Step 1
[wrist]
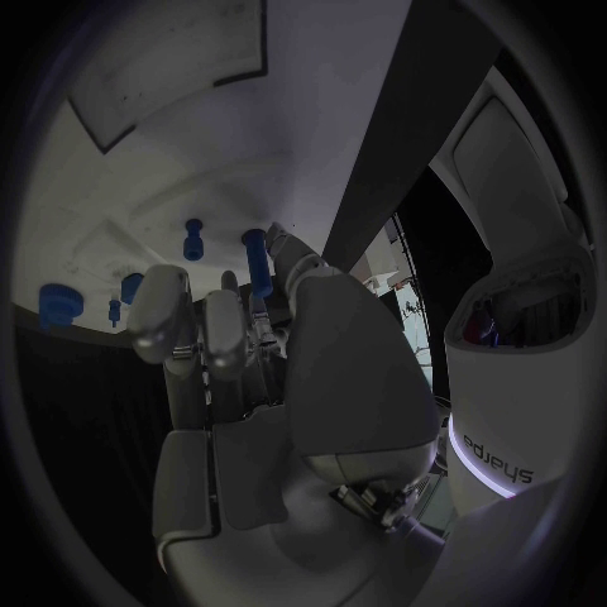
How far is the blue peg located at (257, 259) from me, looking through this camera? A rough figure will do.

roughly 12 cm

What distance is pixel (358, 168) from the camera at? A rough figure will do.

roughly 11 cm

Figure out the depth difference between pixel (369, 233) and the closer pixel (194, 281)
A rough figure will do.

roughly 6 cm

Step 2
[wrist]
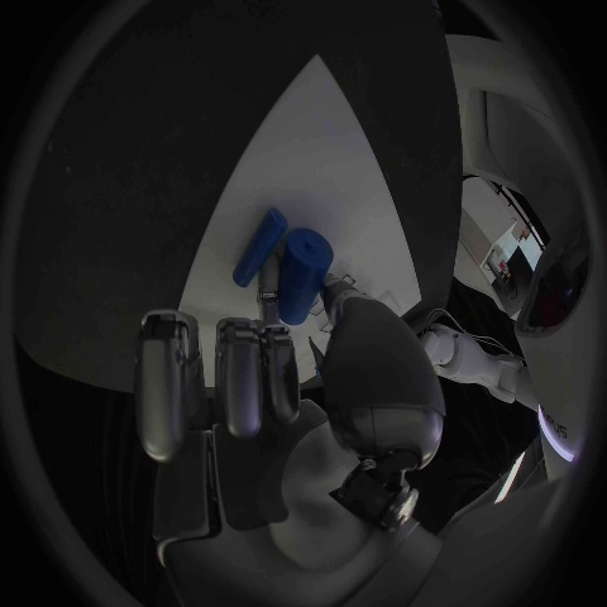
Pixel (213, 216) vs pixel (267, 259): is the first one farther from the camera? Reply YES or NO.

NO

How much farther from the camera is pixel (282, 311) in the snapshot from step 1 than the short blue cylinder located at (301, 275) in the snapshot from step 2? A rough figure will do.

37 cm

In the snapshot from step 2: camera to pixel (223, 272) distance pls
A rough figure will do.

roughly 13 cm

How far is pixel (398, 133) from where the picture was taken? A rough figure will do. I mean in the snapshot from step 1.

roughly 9 cm

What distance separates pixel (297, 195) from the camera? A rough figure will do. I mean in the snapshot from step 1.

roughly 12 cm

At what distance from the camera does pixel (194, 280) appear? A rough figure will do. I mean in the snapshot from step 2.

roughly 12 cm

